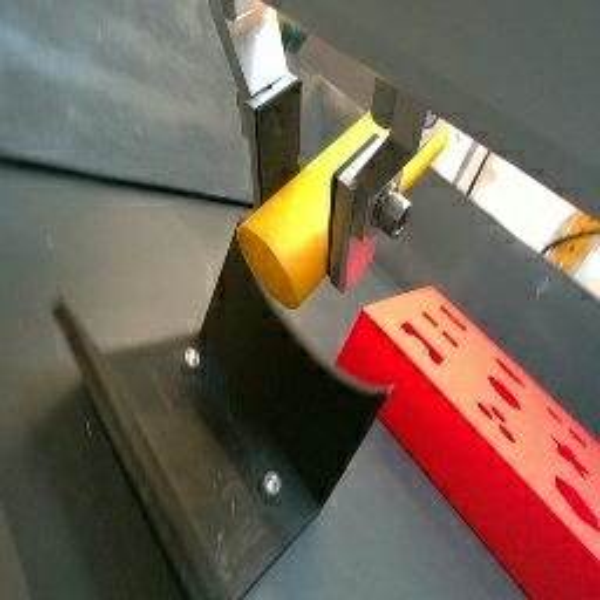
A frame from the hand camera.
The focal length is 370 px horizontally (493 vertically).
[INFO] point (83,444) z distance from camera: 16.8 cm
[INFO] depth to point (423,33): 6.4 cm
[INFO] farthest of point (134,366) and point (533,509): point (533,509)
[INFO] distance between point (451,563) and point (59,556): 22.6 cm
